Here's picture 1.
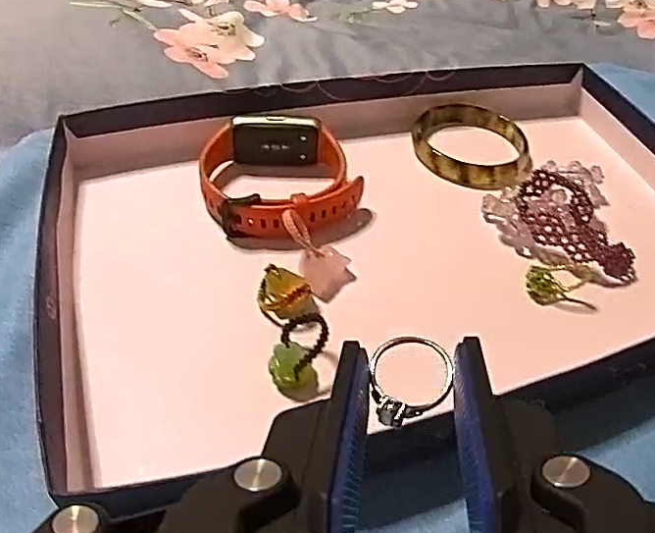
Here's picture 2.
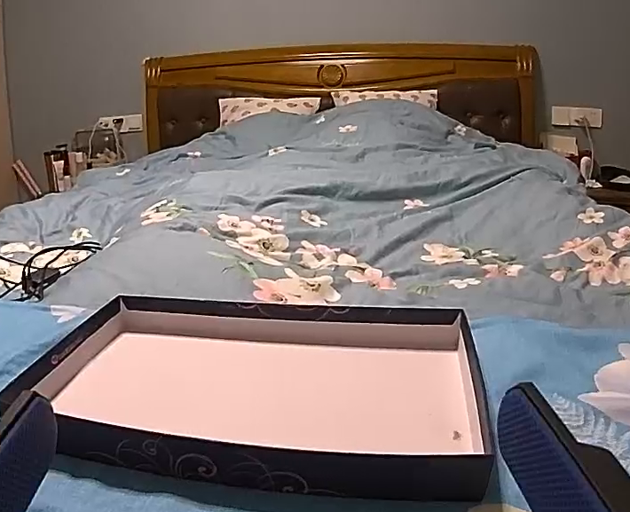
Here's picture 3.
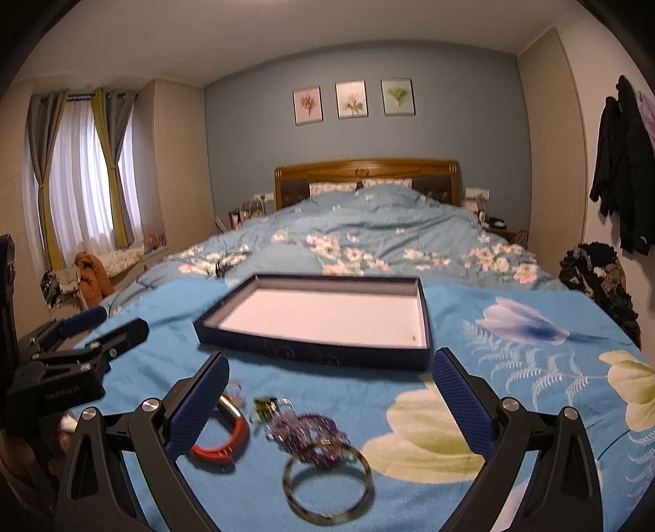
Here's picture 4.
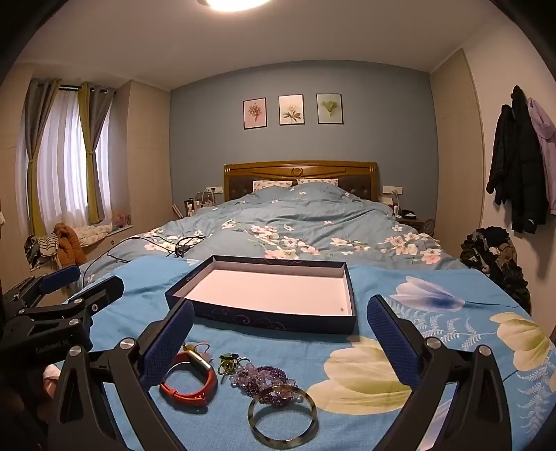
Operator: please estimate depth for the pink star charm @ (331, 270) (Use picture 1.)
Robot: roughly 9.3 in
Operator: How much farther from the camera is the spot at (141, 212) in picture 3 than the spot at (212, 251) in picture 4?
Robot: 56.4 in
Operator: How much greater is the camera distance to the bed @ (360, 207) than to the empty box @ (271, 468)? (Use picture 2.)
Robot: roughly 38.6 in
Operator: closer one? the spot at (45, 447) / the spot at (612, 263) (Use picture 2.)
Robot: the spot at (45, 447)
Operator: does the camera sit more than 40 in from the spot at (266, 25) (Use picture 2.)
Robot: yep
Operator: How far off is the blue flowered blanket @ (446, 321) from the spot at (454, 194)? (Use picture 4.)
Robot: roughly 89.3 in
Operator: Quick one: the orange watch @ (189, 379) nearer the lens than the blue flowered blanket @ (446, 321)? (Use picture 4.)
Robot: yep
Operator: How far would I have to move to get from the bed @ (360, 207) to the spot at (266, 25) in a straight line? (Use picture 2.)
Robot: roughly 59.0 in
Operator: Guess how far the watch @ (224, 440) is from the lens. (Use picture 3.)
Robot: roughly 6.9 in
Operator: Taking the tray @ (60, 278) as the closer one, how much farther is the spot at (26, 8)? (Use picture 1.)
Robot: roughly 10.5 in
